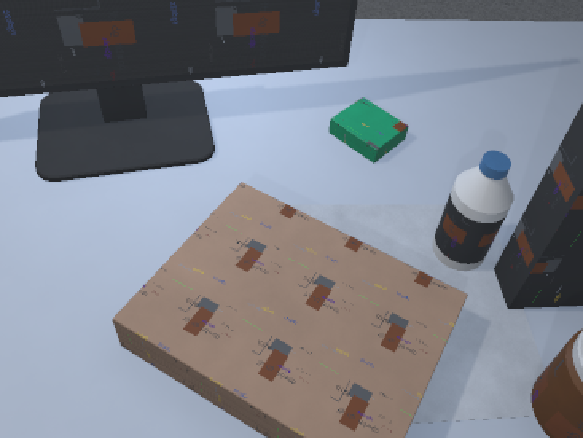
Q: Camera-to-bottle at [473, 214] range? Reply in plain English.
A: The bottle at [473, 214] appears at a camera distance of 23.8 in.
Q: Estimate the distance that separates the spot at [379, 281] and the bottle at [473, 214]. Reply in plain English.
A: Taking depth into account, the spot at [379, 281] and the bottle at [473, 214] are 4.8 in apart.
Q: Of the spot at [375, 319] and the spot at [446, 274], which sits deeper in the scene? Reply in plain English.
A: Of the spot at [375, 319] and the spot at [446, 274], the one farther from the camera is the spot at [446, 274].
